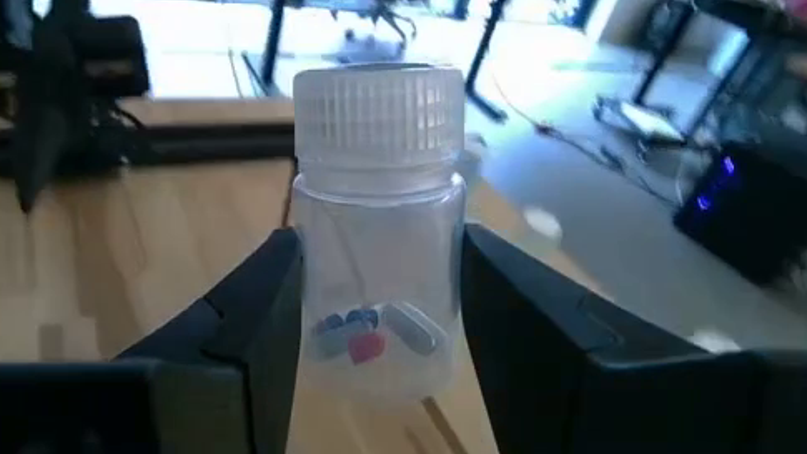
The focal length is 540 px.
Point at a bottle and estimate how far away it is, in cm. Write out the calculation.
Position in the image: (378, 190)
Opposite edges: (298, 232), (461, 232)
Size in the image = 461 - 298 = 163 px
Physical size ~ 3.0 cm
Depth = focal length * physical size / size in the image = 540 * 3.0 / 163 = 9.9 cm
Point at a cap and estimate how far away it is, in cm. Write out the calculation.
Position in the image: (378, 112)
Opposite edges: (295, 115), (463, 115)
Size in the image = 463 - 295 = 168 px
Physical size ~ 3.1 cm
Depth = focal length * physical size / size in the image = 540 * 3.1 / 168 = 10.0 cm
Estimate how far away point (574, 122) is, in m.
3.370
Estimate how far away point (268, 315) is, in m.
0.070
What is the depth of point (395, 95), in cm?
9.1
